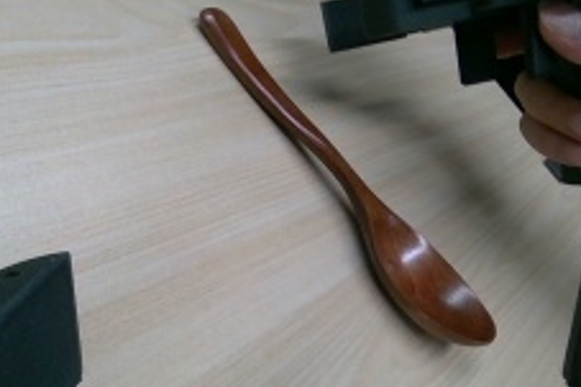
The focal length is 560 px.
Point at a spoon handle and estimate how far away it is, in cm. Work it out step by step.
Position in the image: (218, 29)
Endpoints: (203, 11), (363, 207)
Span in pixels = sqrt((363 - 203)**2 + (207 - 11)**2) = 253 px
Physical span ~ 11.0 cm
Depth = focal length * physical span / span in pixels = 560 * 11.0 / 253 = 24.3 cm
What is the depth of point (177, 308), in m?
0.161
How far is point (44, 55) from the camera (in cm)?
18.4
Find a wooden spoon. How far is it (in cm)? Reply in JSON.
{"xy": [431, 293], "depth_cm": 21.1}
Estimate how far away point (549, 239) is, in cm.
34.2
